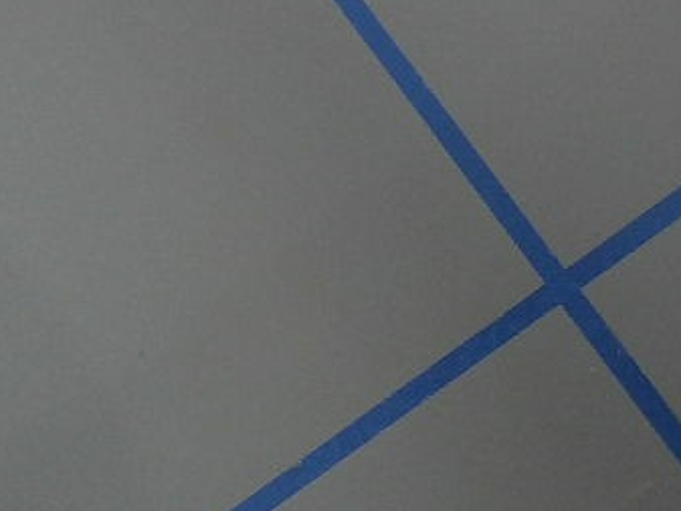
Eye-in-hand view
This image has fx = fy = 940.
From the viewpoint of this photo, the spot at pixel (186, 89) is 16 inches away.
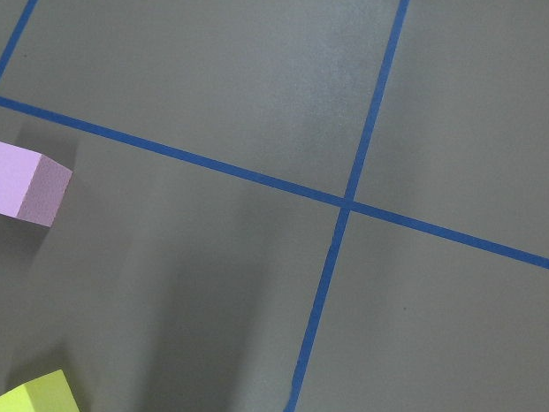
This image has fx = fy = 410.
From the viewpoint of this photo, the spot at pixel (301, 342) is 15 inches away.
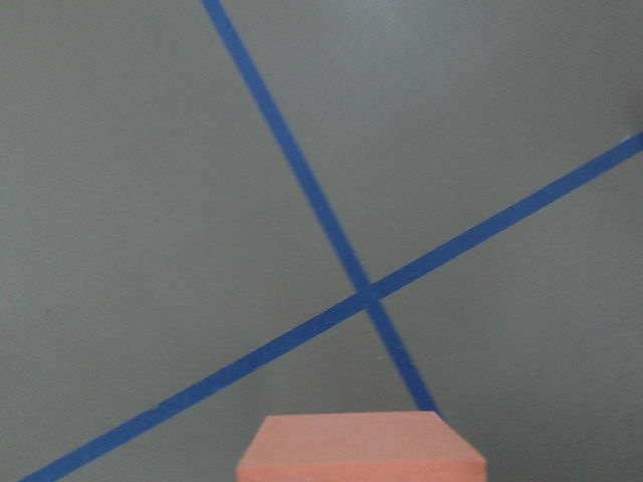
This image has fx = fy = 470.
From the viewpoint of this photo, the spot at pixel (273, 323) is 11 inches away.
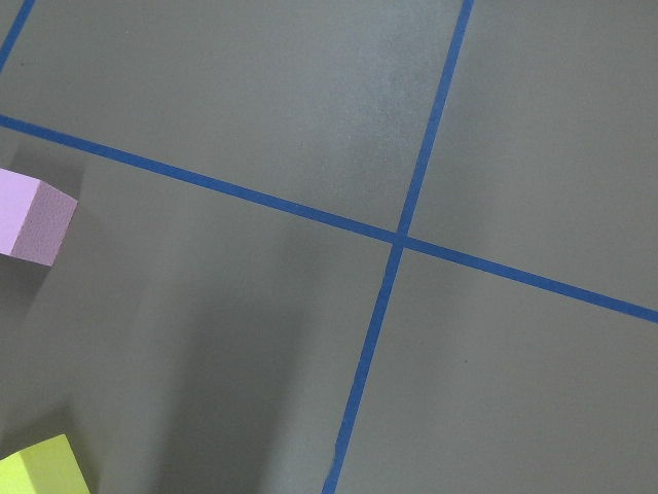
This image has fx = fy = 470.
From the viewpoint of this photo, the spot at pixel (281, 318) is 16 inches away.
